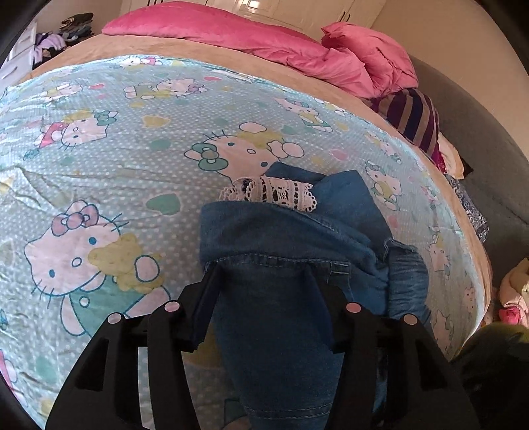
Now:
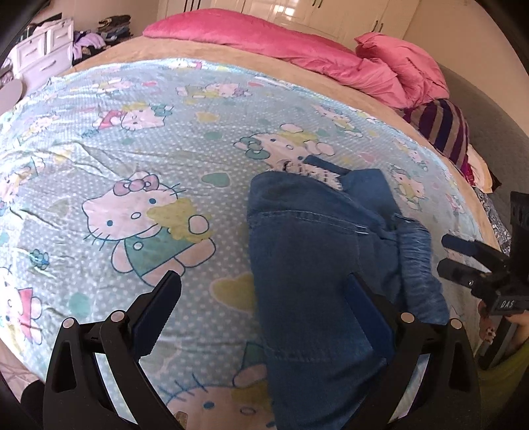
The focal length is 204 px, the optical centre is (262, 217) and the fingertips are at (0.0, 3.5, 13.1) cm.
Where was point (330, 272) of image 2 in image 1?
[307, 324]
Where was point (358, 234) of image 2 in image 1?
[338, 275]
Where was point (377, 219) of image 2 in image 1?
[365, 252]
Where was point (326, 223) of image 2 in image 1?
[295, 268]
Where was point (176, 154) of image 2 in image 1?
[117, 173]
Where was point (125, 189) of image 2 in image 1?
[62, 226]
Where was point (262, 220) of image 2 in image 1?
[218, 267]
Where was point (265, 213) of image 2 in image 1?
[221, 260]
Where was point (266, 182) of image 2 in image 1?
[218, 218]
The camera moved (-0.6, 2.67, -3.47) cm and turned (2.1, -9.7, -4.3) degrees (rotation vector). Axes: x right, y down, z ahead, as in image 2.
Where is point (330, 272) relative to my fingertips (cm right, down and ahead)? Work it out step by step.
Same point in image 1: (307, 324)
Lens distortion: too large to triangulate
Depth ~ 12.0 cm
Right of the camera ~ 4.3 cm
Down from the camera ~ 3.5 cm
Offset = (right, down, depth) - fingertips = (4.3, 3.5, 12.0) - (0.0, 3.5, 13.1) = (4.3, 0.0, -1.1) cm
Is that point where the fingertips would close? maybe
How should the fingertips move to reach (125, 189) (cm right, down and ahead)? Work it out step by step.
Same point in image 1: (62, 226)
Lens distortion: too large to triangulate
Depth ~ 15.7 cm
Right of the camera ~ -12.8 cm
Down from the camera ~ -2.7 cm
Offset = (right, down, depth) - fingertips = (-12.8, -2.7, 15.7) - (0.0, 3.5, 13.1) = (-12.8, -6.2, 2.6) cm
Is that point where the fingertips would close? no
